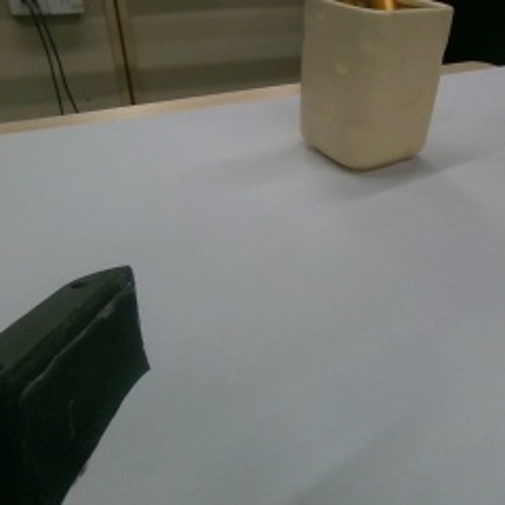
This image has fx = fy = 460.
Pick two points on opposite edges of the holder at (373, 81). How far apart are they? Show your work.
Actual span ≈ 9.6 cm
Edges: (301, 85), (436, 85)
Span in pixels = 436 − 301 = 135 px
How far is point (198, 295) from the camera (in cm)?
22.4
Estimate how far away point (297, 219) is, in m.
0.28
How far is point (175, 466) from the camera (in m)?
0.15
